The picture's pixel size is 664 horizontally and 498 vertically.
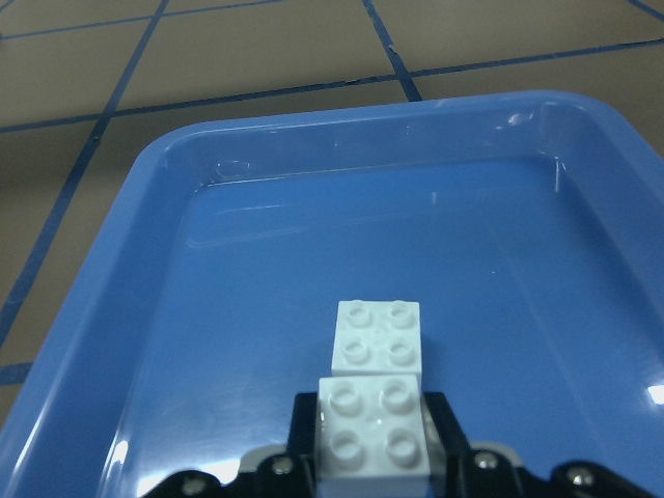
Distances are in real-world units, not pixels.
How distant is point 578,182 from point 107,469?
0.258m

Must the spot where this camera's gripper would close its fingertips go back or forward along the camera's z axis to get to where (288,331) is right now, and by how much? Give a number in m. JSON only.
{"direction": "forward", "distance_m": 0.051}

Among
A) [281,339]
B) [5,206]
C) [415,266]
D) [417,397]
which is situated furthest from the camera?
[5,206]

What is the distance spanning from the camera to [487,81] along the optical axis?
36.5 cm

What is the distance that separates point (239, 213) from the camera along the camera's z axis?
10.74 inches

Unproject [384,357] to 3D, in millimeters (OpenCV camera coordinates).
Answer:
(17, 38, 168)

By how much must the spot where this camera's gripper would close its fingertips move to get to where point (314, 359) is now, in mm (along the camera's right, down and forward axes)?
(-20, -12, 40)

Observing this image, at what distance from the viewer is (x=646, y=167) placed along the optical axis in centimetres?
22.2

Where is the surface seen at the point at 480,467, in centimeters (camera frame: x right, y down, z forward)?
(3.4, 5.0, 11.0)

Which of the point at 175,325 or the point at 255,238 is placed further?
the point at 255,238

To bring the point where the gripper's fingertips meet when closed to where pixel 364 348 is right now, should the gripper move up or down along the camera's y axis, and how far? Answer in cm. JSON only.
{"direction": "up", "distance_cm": 2.3}

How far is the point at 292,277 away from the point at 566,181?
0.527 feet

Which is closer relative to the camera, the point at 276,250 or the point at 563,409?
the point at 563,409

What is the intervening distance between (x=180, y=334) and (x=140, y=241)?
5.1 cm

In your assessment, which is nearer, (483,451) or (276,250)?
(483,451)

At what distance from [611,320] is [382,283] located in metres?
0.097

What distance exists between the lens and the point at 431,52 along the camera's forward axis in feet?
1.351

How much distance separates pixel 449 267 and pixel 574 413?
8.2cm

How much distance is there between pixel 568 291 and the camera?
212mm

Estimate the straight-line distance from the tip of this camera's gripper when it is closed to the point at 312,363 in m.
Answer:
0.045

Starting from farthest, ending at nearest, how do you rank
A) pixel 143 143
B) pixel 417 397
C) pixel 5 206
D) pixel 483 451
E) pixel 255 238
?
pixel 143 143 > pixel 5 206 > pixel 255 238 > pixel 417 397 > pixel 483 451

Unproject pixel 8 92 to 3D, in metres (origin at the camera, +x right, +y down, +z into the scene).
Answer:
(-0.297, -0.143, 0.437)

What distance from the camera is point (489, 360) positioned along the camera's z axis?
0.629 feet

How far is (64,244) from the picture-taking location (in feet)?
0.889

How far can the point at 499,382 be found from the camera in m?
0.184

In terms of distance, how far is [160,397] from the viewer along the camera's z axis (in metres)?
0.193

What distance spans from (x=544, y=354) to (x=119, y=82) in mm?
409
